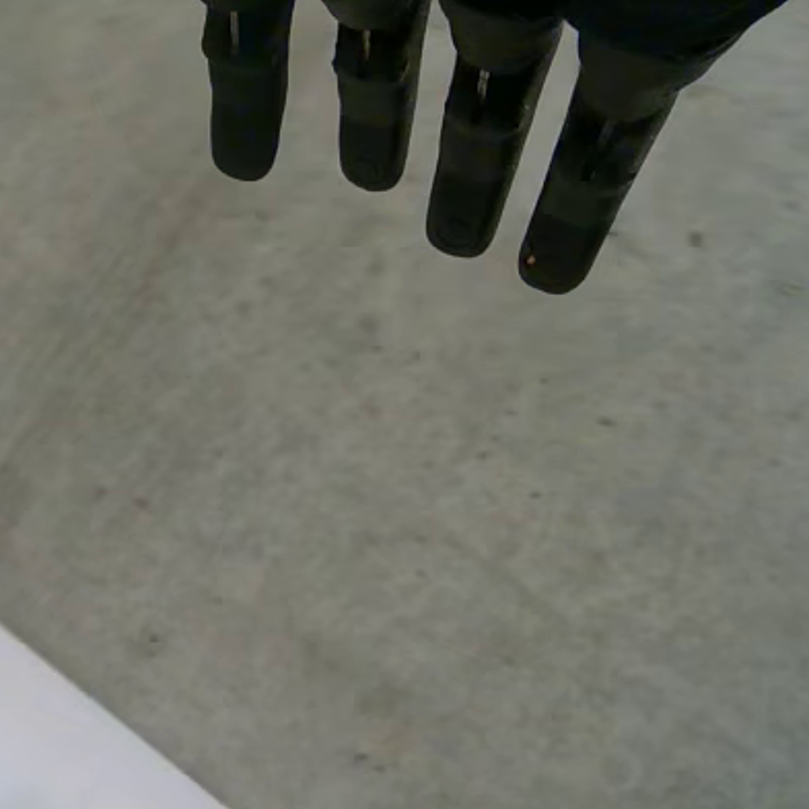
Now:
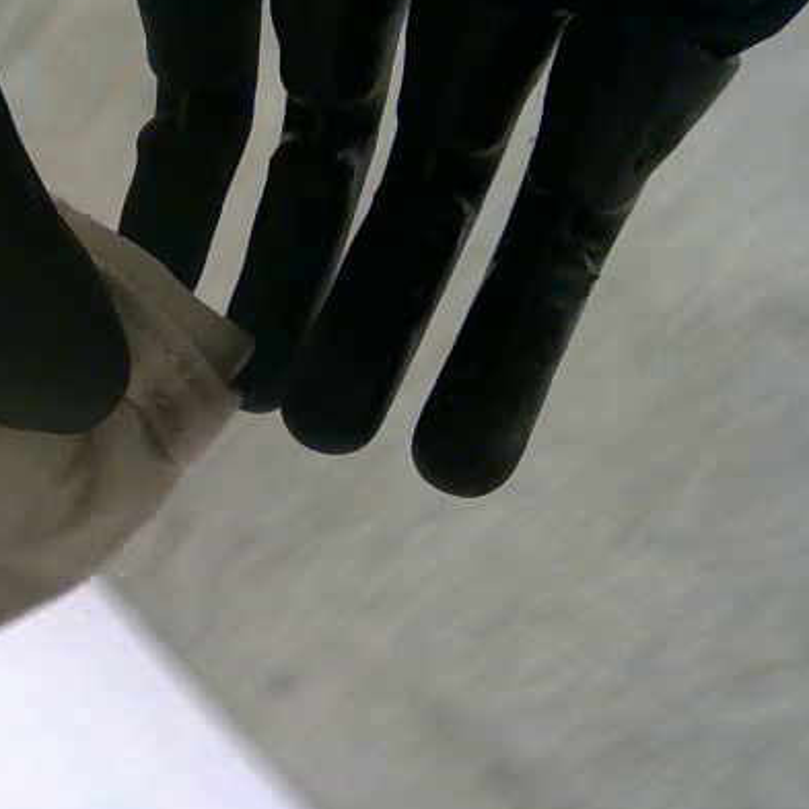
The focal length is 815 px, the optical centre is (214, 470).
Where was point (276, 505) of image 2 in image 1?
[122, 457]
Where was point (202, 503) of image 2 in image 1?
[40, 464]
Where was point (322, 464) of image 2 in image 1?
[166, 408]
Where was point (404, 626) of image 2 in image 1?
[269, 565]
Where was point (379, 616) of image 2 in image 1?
[243, 559]
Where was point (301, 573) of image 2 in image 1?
[156, 525]
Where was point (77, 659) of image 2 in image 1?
out of view
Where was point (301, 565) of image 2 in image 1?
[155, 516]
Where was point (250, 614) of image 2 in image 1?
[105, 577]
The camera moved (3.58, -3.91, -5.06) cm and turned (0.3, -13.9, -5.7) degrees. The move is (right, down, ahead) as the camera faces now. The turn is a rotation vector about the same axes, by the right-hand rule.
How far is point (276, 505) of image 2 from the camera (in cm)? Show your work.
Same point in image 1: (122, 457)
Lens distortion: small
Without the rotation = (122, 457) rotated by (-0.3, 13.9, 5.7) degrees = (322, 462)
Shift in x = 322 - 276 = 46 px
Pixels from centre = 322 - 214 = 108 px
Depth = (focal length * move right - pixels from centre * move ahead) / shift = (815 * 3.58 - 108 * (-5.06)) / 46 = (2917.7 - (-546.48)) / 46 = 3464.18 / 46 = 75.3 cm
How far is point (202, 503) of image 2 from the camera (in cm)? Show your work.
Same point in image 1: (40, 464)
Lens distortion: small
Without the rotation = (40, 464) rotated by (-0.3, 13.9, 5.7) degrees = (241, 461)
Shift in y = 461 - 503 = -42 px
Pixels from centre = 461 - 470 = -9 px
Depth = (focal length * move down - pixels from centre * move ahead) / shift = (815 * (-3.91) - (-9) * (-5.06)) / (-42) = (-3186.65 - 45.54) / (-42) = -3232.19 / (-42) = 77.0 cm
